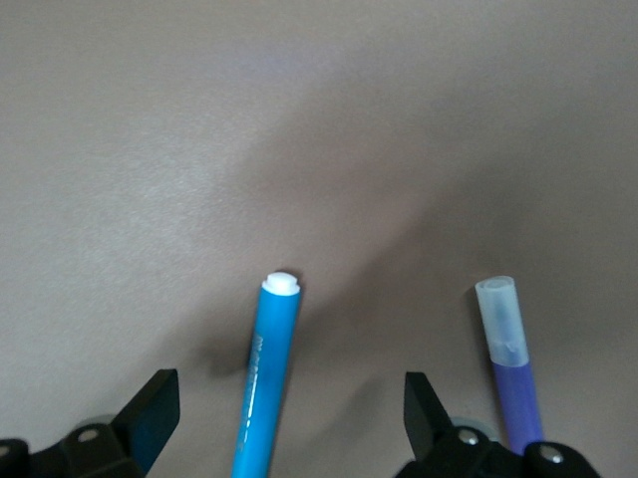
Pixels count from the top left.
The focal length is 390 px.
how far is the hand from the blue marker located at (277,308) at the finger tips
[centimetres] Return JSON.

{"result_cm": 3.4}

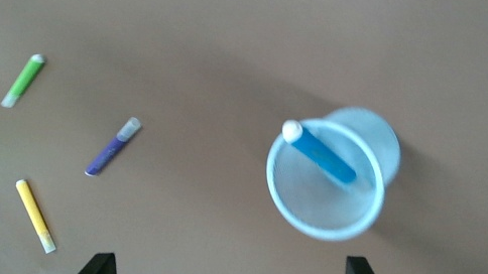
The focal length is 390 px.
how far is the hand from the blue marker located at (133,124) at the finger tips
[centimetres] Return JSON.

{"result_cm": 37.3}

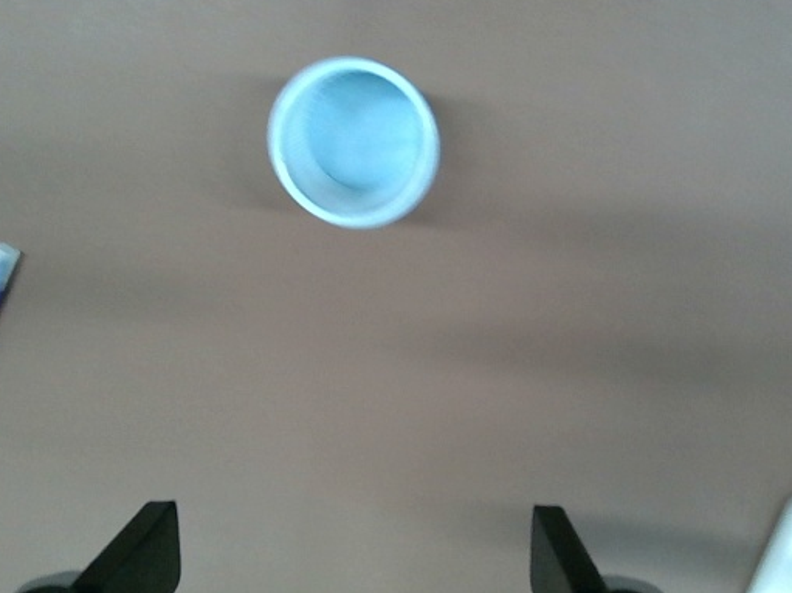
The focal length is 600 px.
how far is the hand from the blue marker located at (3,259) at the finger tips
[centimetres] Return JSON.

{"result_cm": 41.8}

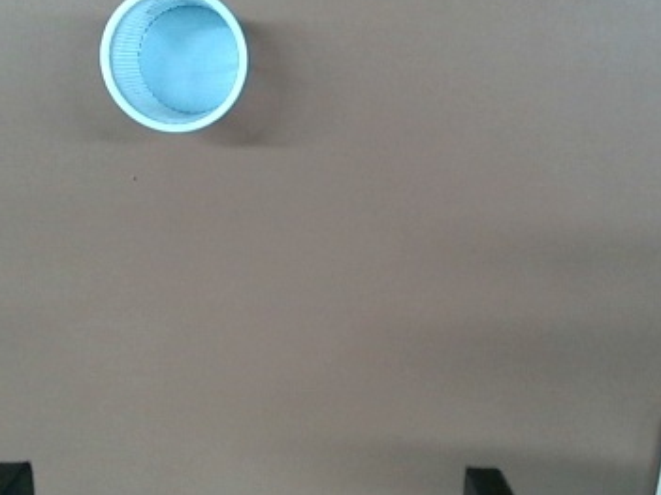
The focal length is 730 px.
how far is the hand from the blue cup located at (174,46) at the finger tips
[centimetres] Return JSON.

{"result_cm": 42.4}

